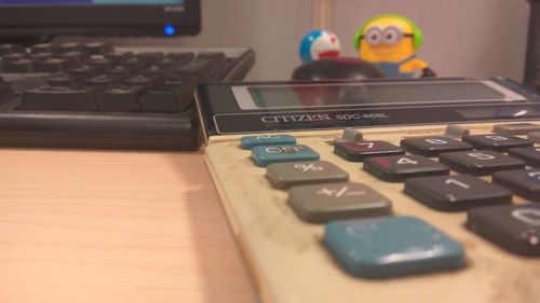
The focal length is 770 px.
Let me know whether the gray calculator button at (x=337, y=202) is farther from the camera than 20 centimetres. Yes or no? No
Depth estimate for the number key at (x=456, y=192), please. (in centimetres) 10.9 centimetres
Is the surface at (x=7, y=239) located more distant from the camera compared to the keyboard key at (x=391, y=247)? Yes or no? Yes
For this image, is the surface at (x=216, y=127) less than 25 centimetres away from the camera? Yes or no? Yes
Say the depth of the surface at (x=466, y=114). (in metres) 0.161 metres
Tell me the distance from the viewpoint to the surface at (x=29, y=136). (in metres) 0.161 metres
